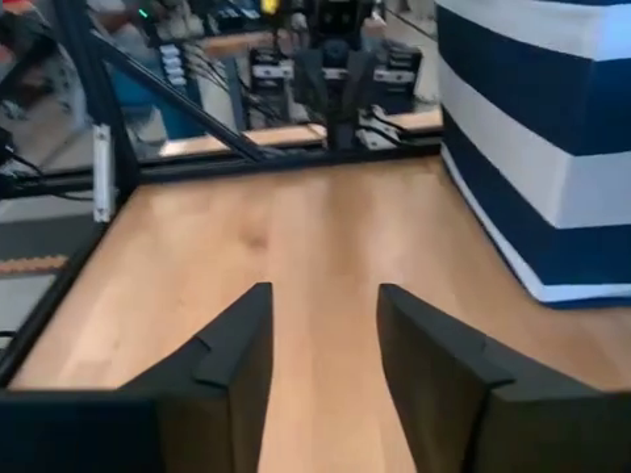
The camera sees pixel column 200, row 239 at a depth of 55 centimeters.
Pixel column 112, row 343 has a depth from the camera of 41 centimeters.
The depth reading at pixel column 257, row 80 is 47 centimeters.
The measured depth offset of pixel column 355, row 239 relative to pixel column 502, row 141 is 11 centimeters.
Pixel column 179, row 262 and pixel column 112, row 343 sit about 14 centimeters from each other.
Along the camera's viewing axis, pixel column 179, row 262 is 51 centimeters out.
